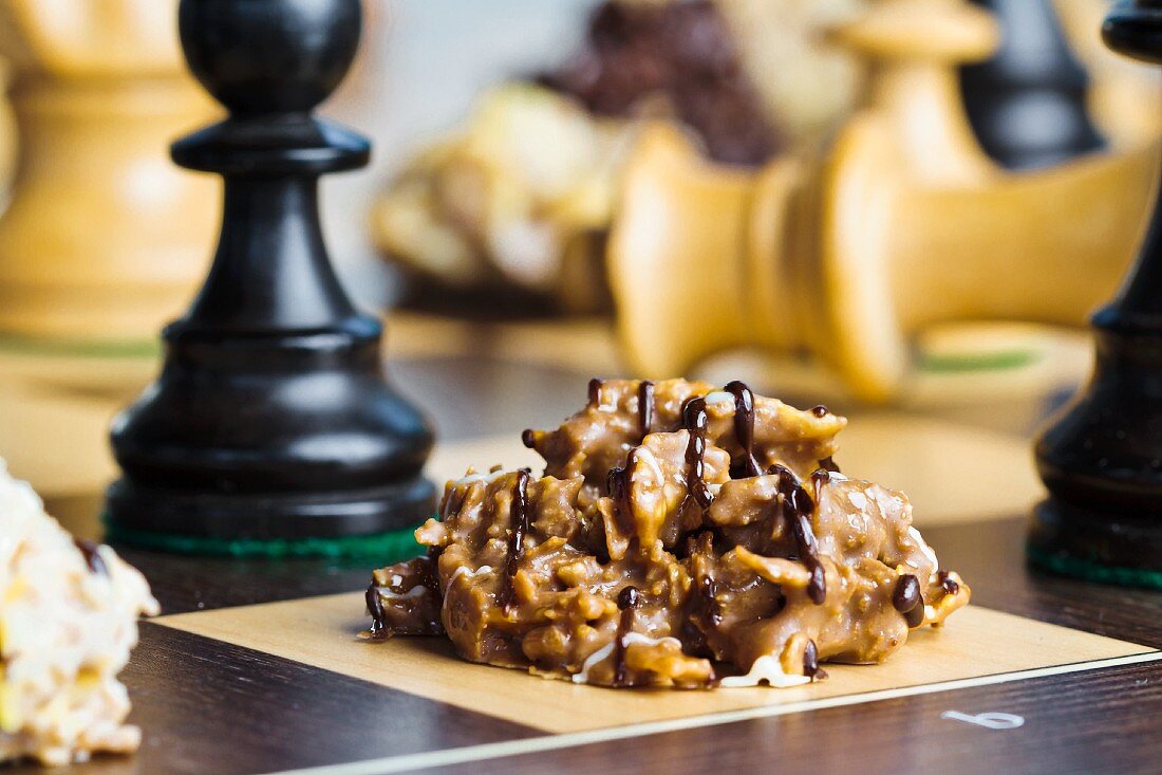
What size is the green felt base ring at (277, 547) along its longest edge (m)? Answer: 0.029
Check the length of the black pawn base at (269, 521). (Unit: m) Answer: 0.029
How far does the green felt base ring at (277, 547) lie from the point of view of this shot (m)? Answer: 0.245
